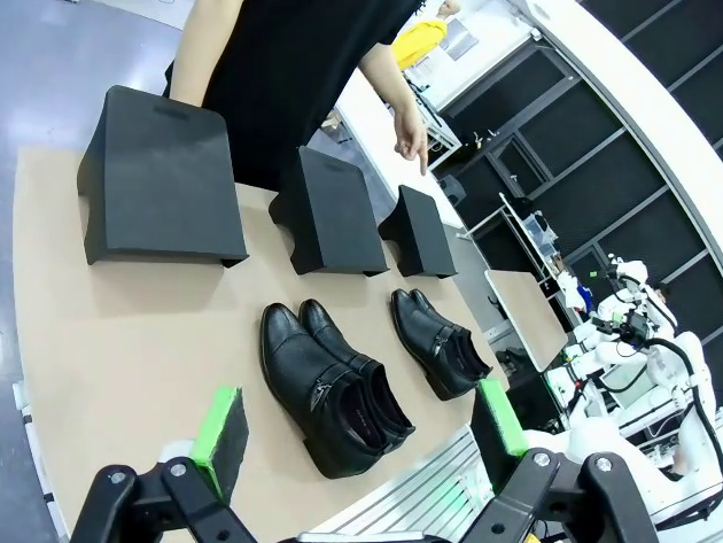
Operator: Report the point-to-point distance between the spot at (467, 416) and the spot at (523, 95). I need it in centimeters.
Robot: 460 centimeters
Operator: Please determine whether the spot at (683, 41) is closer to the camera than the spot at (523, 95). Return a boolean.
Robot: true
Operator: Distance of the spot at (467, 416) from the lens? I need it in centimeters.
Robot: 91 centimeters
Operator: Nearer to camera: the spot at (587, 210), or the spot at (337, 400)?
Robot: the spot at (337, 400)
